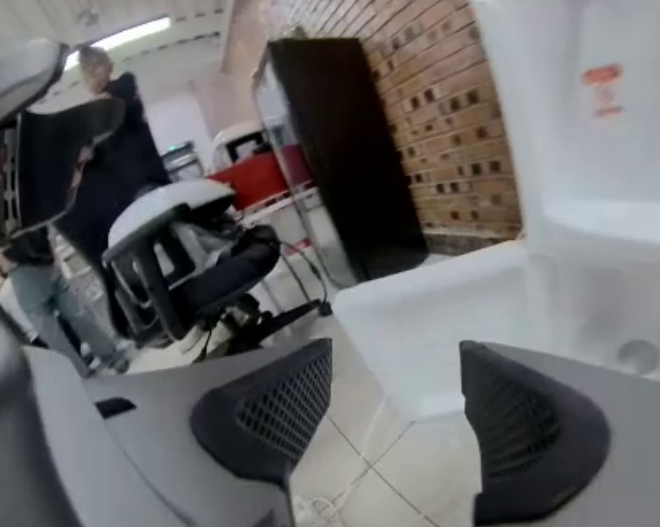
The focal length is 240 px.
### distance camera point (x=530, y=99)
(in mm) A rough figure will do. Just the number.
138

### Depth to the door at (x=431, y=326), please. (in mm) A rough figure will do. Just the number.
333

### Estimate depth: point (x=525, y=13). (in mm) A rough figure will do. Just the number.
94

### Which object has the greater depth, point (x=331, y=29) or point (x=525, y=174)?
point (x=331, y=29)

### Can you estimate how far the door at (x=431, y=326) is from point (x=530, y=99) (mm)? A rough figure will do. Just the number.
314

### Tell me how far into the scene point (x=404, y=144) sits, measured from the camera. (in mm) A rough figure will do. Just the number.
922

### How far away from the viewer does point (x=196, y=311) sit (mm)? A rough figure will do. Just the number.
629

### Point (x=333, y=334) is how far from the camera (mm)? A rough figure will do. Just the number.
995

